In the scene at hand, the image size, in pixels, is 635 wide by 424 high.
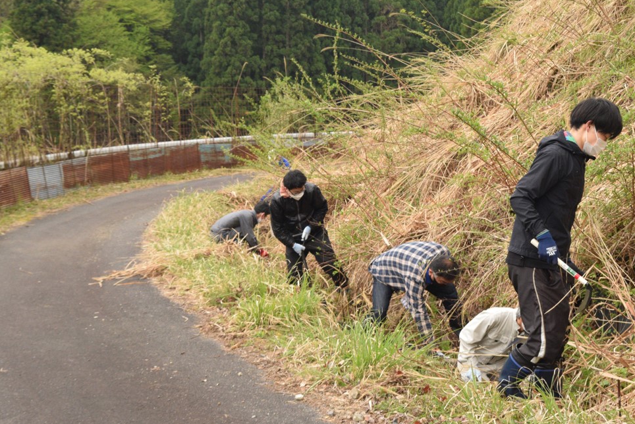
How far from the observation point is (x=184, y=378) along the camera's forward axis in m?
4.77

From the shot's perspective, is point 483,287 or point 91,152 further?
point 91,152

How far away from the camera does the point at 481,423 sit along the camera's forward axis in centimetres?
349

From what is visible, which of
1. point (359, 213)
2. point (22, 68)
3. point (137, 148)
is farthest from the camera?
point (137, 148)

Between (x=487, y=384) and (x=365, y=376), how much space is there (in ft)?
2.77

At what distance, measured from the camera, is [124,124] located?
17.7 meters

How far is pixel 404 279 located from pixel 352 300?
156cm

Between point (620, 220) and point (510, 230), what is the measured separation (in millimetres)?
914

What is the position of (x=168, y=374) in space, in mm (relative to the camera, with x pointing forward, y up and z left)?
(4847, -1258, 1152)

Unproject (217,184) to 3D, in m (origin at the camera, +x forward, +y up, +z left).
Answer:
(14.89, 0.65, 2.40)

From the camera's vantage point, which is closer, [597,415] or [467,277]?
[597,415]

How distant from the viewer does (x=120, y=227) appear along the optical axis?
1046cm

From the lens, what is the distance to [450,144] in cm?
701

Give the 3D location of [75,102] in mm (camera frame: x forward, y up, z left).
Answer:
(15860, 2775, 6141)

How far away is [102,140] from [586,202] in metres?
14.4

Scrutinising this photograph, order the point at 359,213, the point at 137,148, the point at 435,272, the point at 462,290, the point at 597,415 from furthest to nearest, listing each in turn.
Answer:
the point at 137,148 > the point at 359,213 > the point at 462,290 > the point at 435,272 > the point at 597,415

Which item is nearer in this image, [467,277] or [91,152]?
[467,277]

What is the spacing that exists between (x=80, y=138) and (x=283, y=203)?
36.0 ft

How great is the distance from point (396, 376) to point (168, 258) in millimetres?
4208

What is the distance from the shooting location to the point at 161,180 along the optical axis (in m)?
16.2

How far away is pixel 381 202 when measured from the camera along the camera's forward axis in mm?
7083

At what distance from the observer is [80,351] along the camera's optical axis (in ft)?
17.5

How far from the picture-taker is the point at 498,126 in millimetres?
6764
